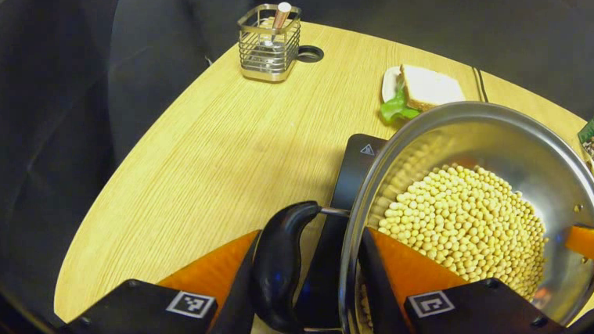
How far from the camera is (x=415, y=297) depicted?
0.069 metres

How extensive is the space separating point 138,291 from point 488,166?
0.846 ft

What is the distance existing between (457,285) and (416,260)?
0.085 ft

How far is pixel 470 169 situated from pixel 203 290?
215 millimetres

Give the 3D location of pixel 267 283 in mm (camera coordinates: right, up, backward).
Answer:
(-14, -61, -102)

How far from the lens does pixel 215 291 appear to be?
83mm

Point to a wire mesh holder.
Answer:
[270,41]

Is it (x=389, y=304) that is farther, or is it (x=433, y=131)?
(x=433, y=131)

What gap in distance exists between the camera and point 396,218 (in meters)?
0.164

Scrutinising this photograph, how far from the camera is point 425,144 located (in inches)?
6.19

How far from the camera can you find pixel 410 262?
0.098 m

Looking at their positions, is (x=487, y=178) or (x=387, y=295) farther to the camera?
(x=487, y=178)

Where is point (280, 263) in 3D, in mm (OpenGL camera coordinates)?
(-8, -52, -111)

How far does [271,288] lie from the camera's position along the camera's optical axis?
0.330 ft

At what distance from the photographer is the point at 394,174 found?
15.9cm

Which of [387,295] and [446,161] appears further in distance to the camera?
[446,161]

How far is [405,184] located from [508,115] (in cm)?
11.0

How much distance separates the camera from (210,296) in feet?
0.259
